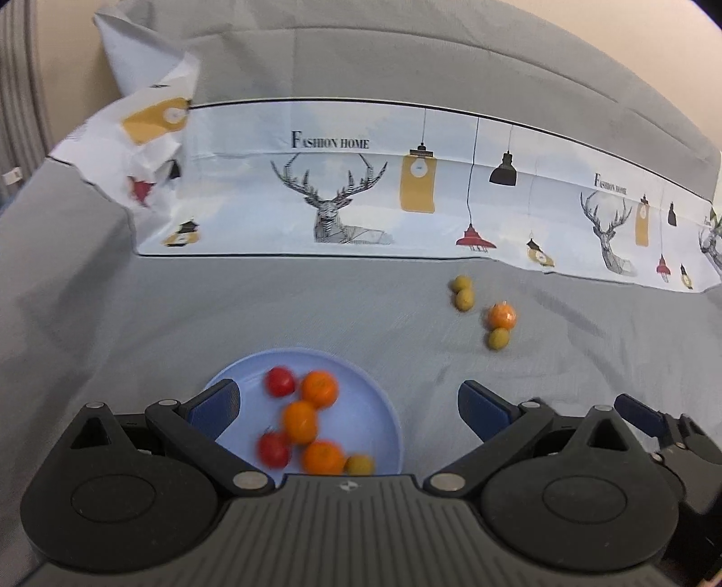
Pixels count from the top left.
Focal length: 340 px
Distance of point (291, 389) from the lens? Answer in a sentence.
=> The range from the camera to point (291, 389) is 0.314 meters.
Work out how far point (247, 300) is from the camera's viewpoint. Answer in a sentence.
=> From the look of it, point (247, 300) is 0.398 meters from the camera.
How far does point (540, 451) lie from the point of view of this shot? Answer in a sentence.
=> Point (540, 451) has a depth from the camera of 0.080 meters.
